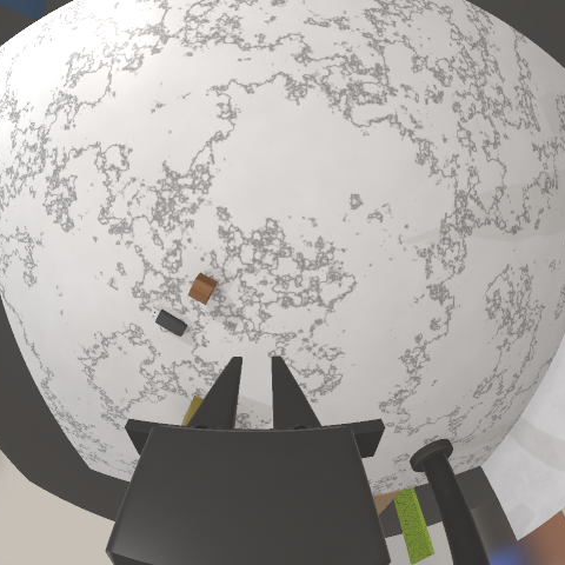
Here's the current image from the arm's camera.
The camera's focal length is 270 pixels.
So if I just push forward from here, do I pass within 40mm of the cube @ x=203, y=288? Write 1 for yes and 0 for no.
0
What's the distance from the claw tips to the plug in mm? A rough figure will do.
Looks like 157mm.
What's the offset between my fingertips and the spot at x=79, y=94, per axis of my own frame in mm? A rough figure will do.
It's 198mm to the left, 222mm up and 120mm forward.
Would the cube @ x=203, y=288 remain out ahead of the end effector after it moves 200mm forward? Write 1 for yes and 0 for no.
0
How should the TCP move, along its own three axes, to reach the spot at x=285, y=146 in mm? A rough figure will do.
Move 23mm to the right, 134mm up and 116mm forward.
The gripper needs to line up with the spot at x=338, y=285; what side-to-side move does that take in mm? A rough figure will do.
Best guess: 78mm to the right.
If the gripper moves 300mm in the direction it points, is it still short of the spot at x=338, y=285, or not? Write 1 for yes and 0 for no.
0
